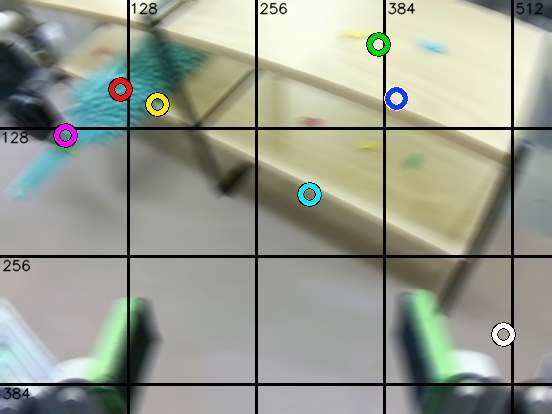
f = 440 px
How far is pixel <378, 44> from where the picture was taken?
0.393 m.
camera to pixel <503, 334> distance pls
0.540 m.
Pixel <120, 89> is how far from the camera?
0.599 m.
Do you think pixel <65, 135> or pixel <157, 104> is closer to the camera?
Pixel <65, 135>.
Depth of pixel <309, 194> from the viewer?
0.718 m.
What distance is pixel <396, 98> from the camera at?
0.351 m.
